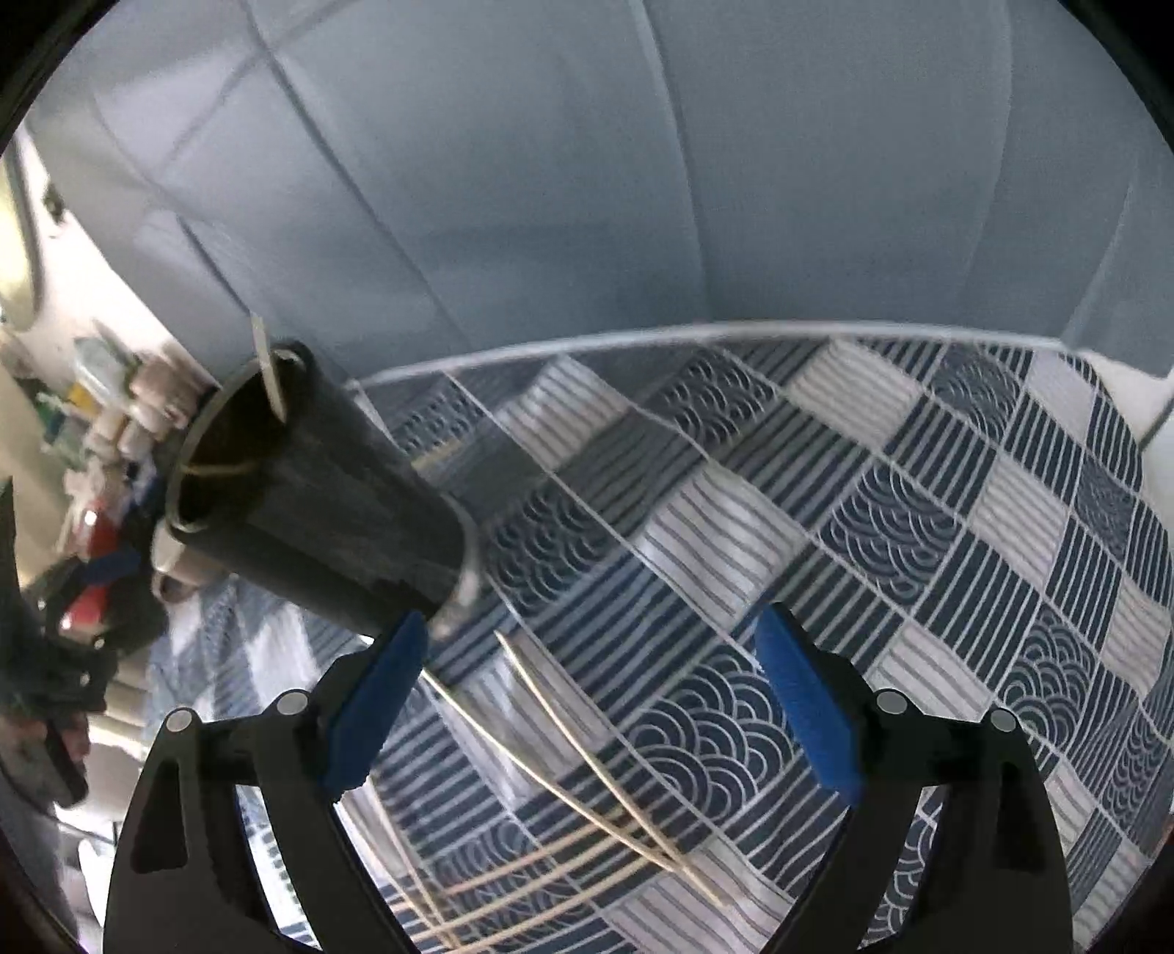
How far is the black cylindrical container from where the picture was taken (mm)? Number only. 159
